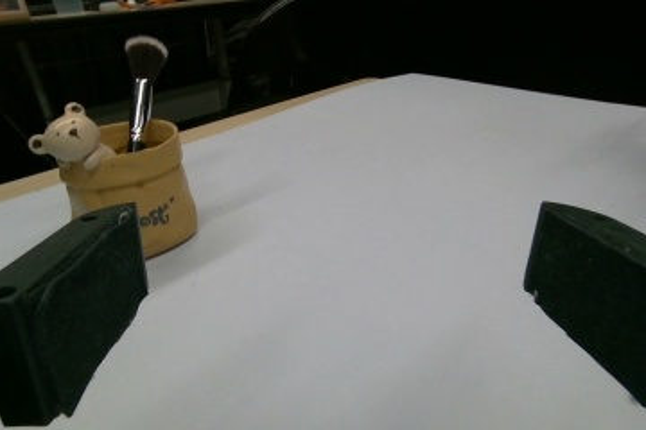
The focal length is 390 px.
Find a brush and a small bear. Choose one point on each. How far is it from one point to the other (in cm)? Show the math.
Brush: at (146, 49), depth ≈ 27.6 cm
Small bear: at (69, 140), depth ≈ 20.8 cm
Difference across the image ≈ 7.9 cm
Depth difference = 27.6 − 20.8 = 6.8 cm
Distance = √(difference across the image² + depth difference²) = √(7.9² + 6.8²) = 10.4 cm
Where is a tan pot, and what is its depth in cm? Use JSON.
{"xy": [140, 176], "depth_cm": 23.8}
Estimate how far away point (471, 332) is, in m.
0.199
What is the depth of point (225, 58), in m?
1.725
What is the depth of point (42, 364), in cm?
6.0
